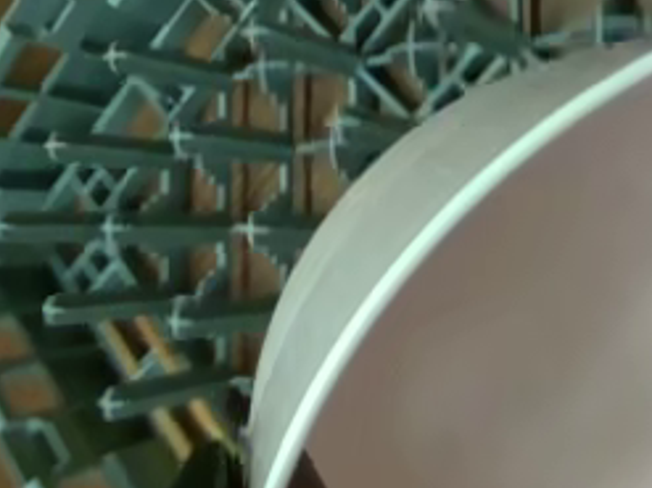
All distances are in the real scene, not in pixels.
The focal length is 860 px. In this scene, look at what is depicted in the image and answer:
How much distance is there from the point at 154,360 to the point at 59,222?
9.5 cm

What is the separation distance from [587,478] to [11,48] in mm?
334

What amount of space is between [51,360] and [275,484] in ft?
1.29

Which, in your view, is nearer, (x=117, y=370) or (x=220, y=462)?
(x=220, y=462)

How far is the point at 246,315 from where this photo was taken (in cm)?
41.1

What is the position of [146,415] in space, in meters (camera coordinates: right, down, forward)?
(-0.095, 0.089, 0.450)

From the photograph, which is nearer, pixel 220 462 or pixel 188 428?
pixel 220 462

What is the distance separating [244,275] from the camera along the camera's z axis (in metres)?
0.43

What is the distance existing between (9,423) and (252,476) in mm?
344

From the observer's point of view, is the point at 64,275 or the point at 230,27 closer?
the point at 230,27

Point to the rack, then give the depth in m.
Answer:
(175, 207), 0.449 m

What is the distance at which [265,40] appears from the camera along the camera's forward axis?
37.5 cm

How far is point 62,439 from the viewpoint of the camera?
40.7 centimetres

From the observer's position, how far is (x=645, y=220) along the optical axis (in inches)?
5.37

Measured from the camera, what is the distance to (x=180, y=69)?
1.368 ft

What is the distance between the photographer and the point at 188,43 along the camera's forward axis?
0.44 m

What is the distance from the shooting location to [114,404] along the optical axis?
0.41m

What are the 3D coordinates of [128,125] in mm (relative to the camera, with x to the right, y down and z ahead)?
(-108, -65, 455)
